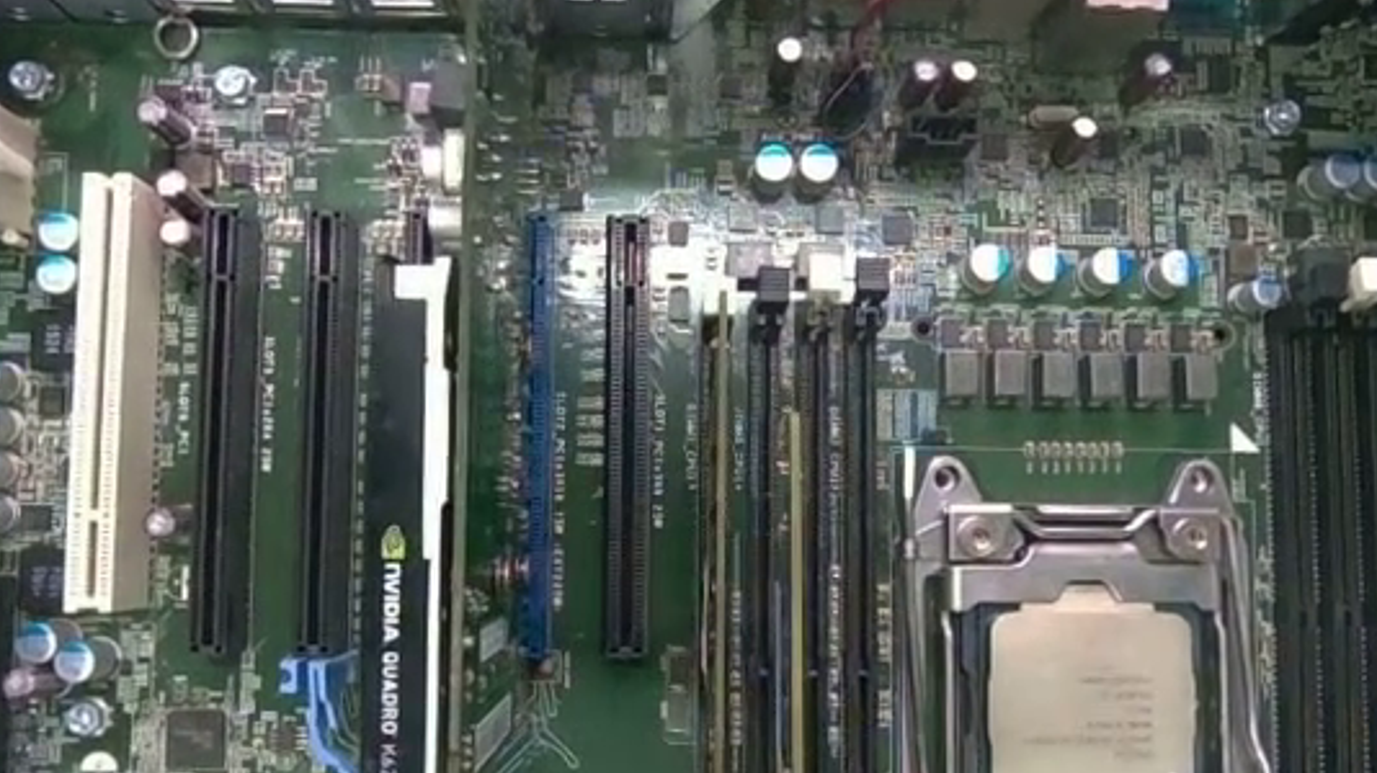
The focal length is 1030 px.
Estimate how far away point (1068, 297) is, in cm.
22.2
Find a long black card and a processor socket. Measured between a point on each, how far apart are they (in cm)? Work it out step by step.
Long black card: at (413, 563), depth ≈ 14.3 cm
Processor socket: at (1084, 717), depth ≈ 20.9 cm
Gap across the image ≈ 12.3 cm
Depth gap = 20.9 − 14.3 = 6.6 cm
Total distance = √(gap across the image² + depth gap²) = √(12.3² + 6.6²) = 14.0 cm
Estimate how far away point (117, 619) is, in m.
0.207
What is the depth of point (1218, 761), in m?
0.213
